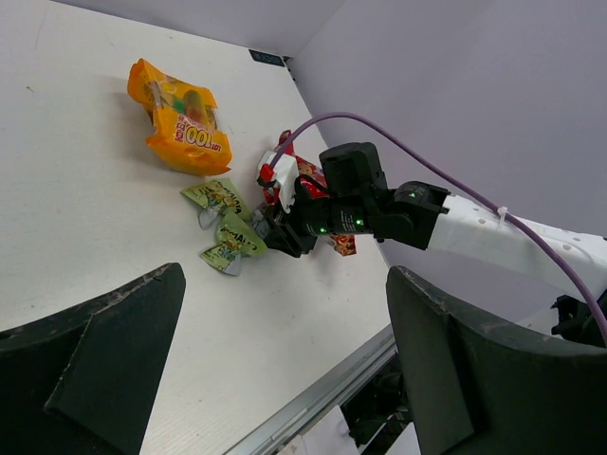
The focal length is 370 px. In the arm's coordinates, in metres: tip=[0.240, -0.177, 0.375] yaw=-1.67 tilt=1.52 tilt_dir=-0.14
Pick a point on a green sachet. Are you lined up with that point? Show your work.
Green sachet: pixel (239, 241)
Where the gripper would land, going straight down: (64, 404)
Gap right in the picture ≈ 0.160 m
Gap up in the picture ≈ 0.253 m
Picture right, in the arm's axes = (cos(yaw), sin(yaw)) = (cos(-1.67), sin(-1.67)) = (-0.099, -0.995)
Picture up, in the arm's axes = (-sin(yaw), cos(yaw)) = (0.995, -0.099)
Move = gap right * picture right + gap up * picture up = 0.160 * (-0.099, -0.995) + 0.253 * (0.995, -0.099) = (0.236, -0.184) m
New position = tip + move = (0.240, -0.177) + (0.236, -0.184) = (0.476, -0.361) m
Distance to move = sqrt(0.236^2 + (-0.184)^2) = 0.299 m
Lined up (within 0.02 m)? 0.299 >= 0.02, so no
